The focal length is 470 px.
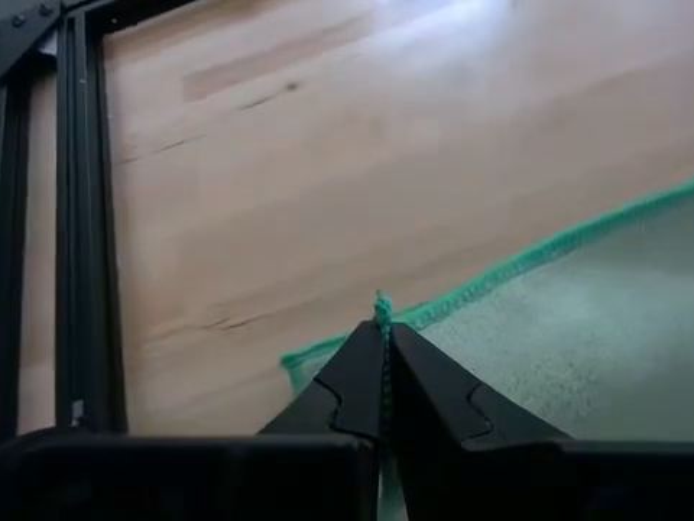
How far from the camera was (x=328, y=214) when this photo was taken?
0.231 m

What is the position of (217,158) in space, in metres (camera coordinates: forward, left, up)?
(0.260, 0.072, 0.057)

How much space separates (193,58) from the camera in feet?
0.985

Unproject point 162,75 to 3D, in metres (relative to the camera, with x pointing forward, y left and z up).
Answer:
(0.298, 0.117, 0.118)

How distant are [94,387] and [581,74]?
0.274m

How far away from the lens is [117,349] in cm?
21.4

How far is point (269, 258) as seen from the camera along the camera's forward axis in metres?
0.227

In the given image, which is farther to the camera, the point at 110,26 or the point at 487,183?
the point at 110,26

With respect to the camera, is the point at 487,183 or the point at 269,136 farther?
the point at 269,136

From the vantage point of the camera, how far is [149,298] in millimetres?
230

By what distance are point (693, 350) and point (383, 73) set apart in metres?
0.198

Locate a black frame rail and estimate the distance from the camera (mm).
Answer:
(78, 217), 242 mm

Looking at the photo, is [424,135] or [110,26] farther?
[110,26]

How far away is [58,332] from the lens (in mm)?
215

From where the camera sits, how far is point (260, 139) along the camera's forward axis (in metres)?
0.260

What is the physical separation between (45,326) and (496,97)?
0.839 ft

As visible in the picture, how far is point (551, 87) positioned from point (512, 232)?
0.086 m

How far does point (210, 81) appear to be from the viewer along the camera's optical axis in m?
0.288
